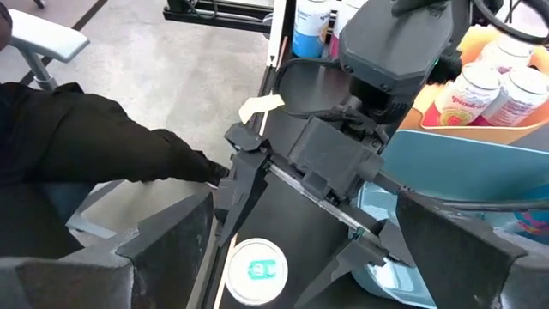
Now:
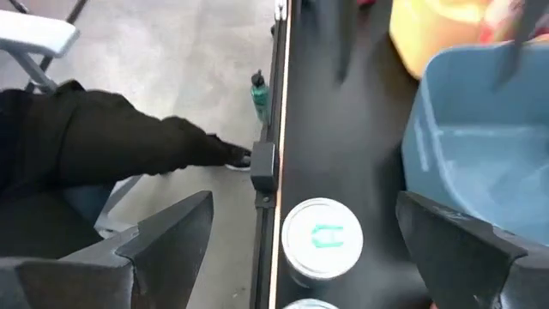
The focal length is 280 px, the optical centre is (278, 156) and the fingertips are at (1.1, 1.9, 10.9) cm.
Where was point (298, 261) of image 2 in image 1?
[234, 289]
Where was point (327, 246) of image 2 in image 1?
[259, 279]
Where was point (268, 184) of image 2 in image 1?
[224, 216]
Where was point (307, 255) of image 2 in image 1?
[242, 284]
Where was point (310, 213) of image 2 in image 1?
[252, 249]
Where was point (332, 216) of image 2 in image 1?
[268, 255]
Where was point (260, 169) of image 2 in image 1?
[222, 203]
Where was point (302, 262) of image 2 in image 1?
[237, 290]
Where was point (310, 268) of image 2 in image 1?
[241, 295]
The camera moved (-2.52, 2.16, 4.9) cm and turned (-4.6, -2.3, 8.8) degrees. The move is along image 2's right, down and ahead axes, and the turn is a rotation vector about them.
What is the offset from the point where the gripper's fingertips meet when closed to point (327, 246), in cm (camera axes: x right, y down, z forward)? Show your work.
In image 1: (259, 279)
Lens distortion: small
Without the rotation = (259, 279) rotated by (4.6, 2.3, -8.8) degrees = (287, 254)
Parallax in x = 287 - 327 = -40 px
Pixels from centre = 287 - 278 = 9 px
Depth = (focal length × move right - pixels from centre × move ahead) / parallax = (280 × (-2.52) - 9 × 4.9) / (-40) = (-705.6 - 44.1) / (-40) = -749.7 / (-40) = 18.7 cm
Right of the camera = (x - centre x) × depth / focal length = (327 - 278) × 18.7 / 280 = 3.3 cm
Down from the camera = (y - centre y) × depth / focal length = (246 - 156) × 18.7 / 280 = 6.0 cm
Offset = (right, down, depth) - fingertips = (3.3, 6.0, 18.7) - (1.1, 1.9, 10.9) = (2.2, 4.1, 7.8) cm
Between the fingers? no
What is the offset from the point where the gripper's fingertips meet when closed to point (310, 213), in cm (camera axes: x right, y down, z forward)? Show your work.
In image 1: (252, 249)
Lens distortion: small
Without the rotation = (252, 249) rotated by (4.6, 2.3, -8.8) degrees = (276, 226)
Parallax in x = 276 - 310 = -34 px
Pixels from centre = 276 - 278 = -2 px
Depth = (focal length × move right - pixels from centre × move ahead) / parallax = (280 × (-2.52) - (-2) × 4.9) / (-34) = (-705.6 - (-9.8)) / (-34) = -695.8 / (-34) = 20.5 cm
Right of the camera = (x - centre x) × depth / focal length = (310 - 278) × 20.5 / 280 = 2.3 cm
Down from the camera = (y - centre y) × depth / focal length = (213 - 156) × 20.5 / 280 = 4.2 cm
Offset = (right, down, depth) - fingertips = (2.3, 4.2, 20.5) - (1.1, 1.9, 10.9) = (1.2, 2.3, 9.6) cm
Between the fingers? no
